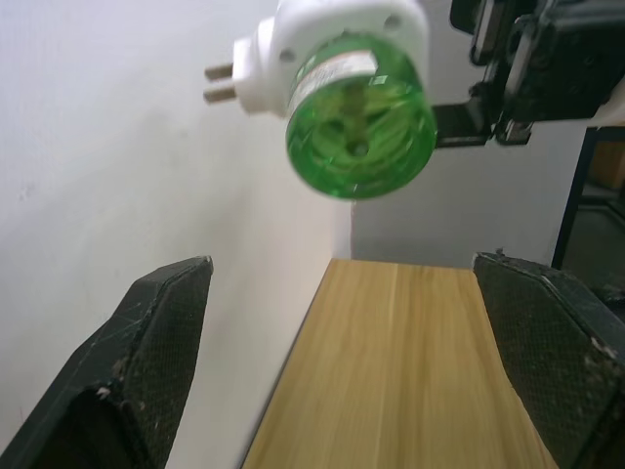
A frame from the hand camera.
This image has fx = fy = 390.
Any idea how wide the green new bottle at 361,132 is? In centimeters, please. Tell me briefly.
In reality, the green new bottle at 361,132 is 4.2 cm wide.

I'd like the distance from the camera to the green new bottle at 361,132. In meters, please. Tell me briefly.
Measured from the camera, the green new bottle at 361,132 is 0.116 m away.

